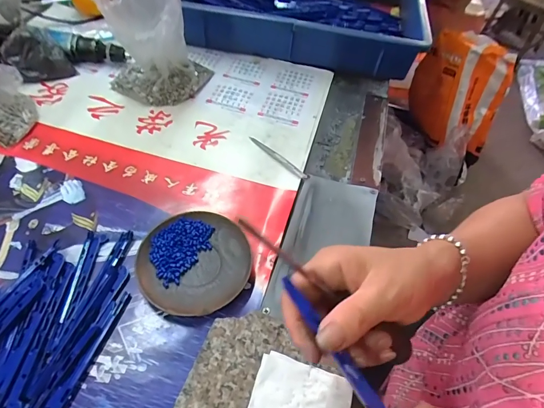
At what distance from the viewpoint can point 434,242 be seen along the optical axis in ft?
0.958

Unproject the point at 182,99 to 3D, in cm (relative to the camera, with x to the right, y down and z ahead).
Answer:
(-13.4, -15.6, 53.8)

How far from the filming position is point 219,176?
46.0 centimetres

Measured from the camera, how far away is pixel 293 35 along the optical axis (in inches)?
22.29

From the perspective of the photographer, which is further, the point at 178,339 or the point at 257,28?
the point at 257,28

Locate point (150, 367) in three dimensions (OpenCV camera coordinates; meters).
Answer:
(-0.108, 0.145, 0.319)

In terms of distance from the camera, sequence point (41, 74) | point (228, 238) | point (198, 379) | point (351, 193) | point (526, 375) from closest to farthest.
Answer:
point (526, 375) → point (198, 379) → point (228, 238) → point (351, 193) → point (41, 74)

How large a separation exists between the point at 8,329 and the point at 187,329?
155 mm

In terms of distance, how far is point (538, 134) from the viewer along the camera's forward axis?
160.8cm

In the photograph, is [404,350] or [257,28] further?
[257,28]

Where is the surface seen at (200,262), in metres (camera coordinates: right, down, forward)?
(-0.076, 0.062, 0.382)

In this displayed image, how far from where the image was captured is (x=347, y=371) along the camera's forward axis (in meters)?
0.212

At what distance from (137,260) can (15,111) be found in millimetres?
287

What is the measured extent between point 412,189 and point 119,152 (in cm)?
98.3

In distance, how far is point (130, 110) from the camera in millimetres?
520

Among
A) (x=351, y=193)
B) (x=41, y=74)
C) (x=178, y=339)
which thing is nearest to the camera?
(x=178, y=339)

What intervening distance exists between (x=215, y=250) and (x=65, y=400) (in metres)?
0.183

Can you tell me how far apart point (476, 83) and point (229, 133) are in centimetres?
102.6

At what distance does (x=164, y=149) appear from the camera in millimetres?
485

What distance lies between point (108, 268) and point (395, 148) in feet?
3.649

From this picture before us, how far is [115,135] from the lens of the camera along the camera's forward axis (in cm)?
49.5

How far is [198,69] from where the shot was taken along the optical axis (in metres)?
0.564

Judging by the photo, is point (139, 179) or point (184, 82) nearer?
point (139, 179)
